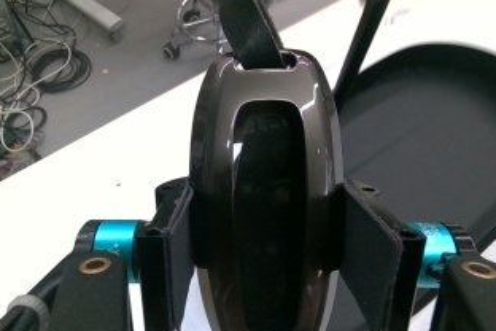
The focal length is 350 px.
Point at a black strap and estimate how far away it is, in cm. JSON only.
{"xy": [250, 32], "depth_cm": 8.0}
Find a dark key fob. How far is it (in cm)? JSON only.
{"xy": [266, 155], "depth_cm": 8.0}
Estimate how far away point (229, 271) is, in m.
0.083
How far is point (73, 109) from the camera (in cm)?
117.9
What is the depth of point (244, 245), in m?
0.082
